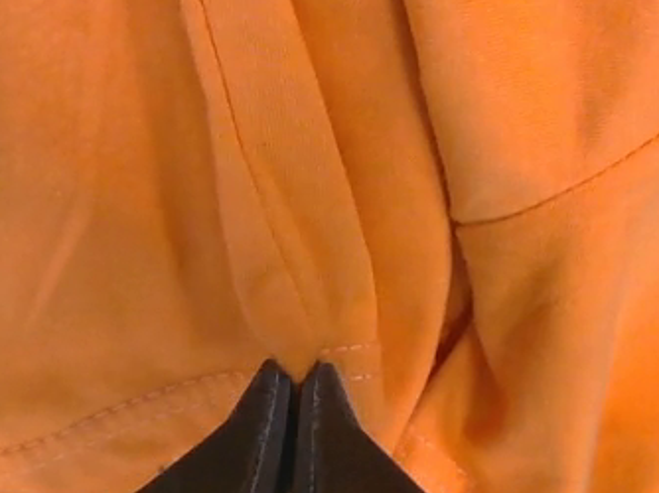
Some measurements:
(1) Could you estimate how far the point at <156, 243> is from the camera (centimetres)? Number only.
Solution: 14.8
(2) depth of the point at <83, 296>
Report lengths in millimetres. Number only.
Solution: 150
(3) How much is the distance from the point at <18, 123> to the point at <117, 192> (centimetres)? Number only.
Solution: 2.1
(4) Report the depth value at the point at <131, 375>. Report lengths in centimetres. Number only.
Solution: 16.2
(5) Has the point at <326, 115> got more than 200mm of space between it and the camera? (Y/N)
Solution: N.
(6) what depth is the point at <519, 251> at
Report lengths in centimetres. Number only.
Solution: 13.4
